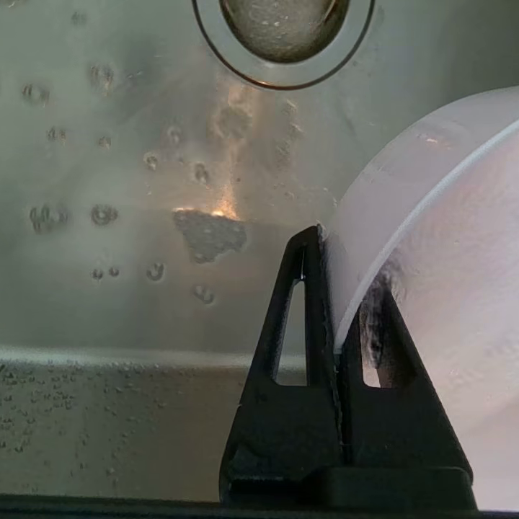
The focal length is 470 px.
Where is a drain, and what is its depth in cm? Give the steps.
Pixel: (286, 40)
Edge pixels: (210, 44), (357, 44)
Size in pixels = 357 - 210 = 147 px
Real size ≈ 9.4 cm
Depth = focal length × real size / size in pixels = 470 × 9.4 / 147 = 30.1 cm
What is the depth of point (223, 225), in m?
0.327
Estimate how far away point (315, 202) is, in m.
0.339
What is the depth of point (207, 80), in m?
0.287
